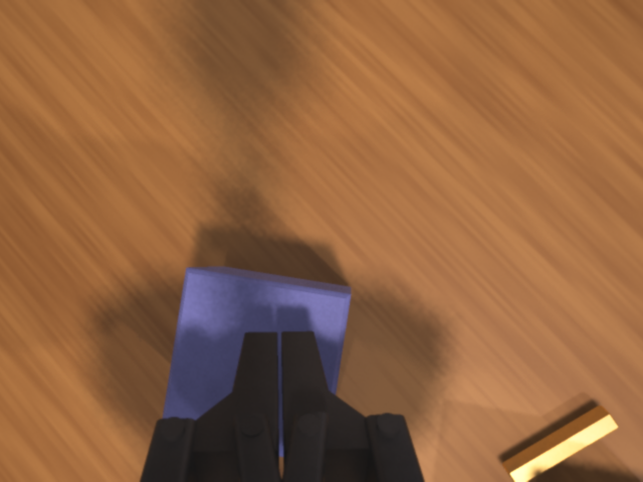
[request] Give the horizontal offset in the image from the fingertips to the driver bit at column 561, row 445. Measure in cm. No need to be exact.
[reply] right: 9 cm
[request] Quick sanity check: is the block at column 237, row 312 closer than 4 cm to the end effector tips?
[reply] yep
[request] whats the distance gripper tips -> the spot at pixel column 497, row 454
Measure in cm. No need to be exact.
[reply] 9 cm
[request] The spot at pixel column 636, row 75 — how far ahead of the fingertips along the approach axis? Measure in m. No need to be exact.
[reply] 0.08 m
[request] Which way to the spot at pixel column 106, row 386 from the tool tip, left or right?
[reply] left
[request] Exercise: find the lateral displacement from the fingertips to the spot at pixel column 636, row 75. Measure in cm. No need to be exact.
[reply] right: 12 cm
